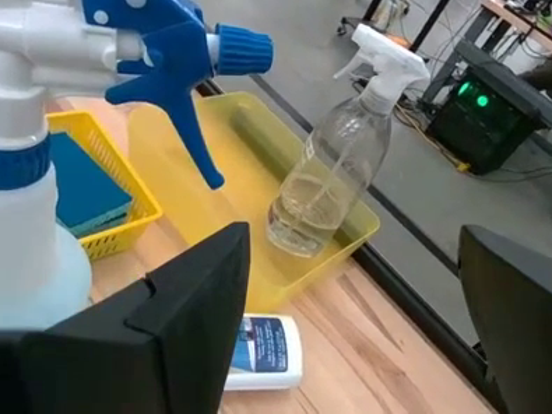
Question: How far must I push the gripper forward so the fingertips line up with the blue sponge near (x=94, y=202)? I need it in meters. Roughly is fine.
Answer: 0.26 m from the fingertips.

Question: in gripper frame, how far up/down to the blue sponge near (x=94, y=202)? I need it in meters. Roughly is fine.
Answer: It's 0.11 m down.

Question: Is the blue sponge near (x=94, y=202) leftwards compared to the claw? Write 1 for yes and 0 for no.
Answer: 1

